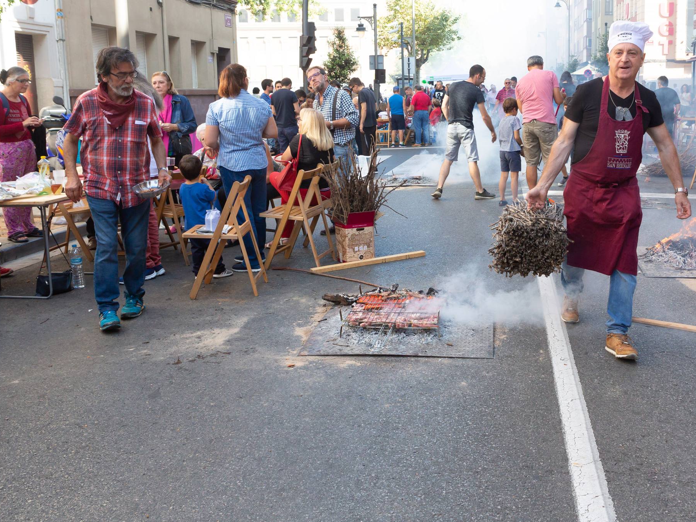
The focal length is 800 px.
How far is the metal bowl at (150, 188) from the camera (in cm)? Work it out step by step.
Edge pixels: (132, 189), (169, 184)
Real size ≈ 28.3 cm
Size in the image = √((169 − 132)² + (189 − 184)²) = 37 px
Depth = focal length × real size ÷ size in the image = 800 × 28.3 ÷ 37 = 611.9 cm
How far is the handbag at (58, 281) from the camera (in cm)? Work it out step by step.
Edge pixels: (36, 286), (71, 280)
Real size ≈ 31.4 cm
Size in the image = √((71 − 36)² + (286 − 280)²) = 36 px
Depth = focal length × real size ÷ size in the image = 800 × 31.4 ÷ 36 = 697.8 cm
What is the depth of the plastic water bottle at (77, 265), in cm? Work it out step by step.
Edge pixels: (74, 242), (79, 288)
Real size ≈ 41.8 cm
Size in the image = √((79 − 74)² + (288 − 242)²) = 46 px
Depth = focal length × real size ÷ size in the image = 800 × 41.8 ÷ 46 = 727.0 cm
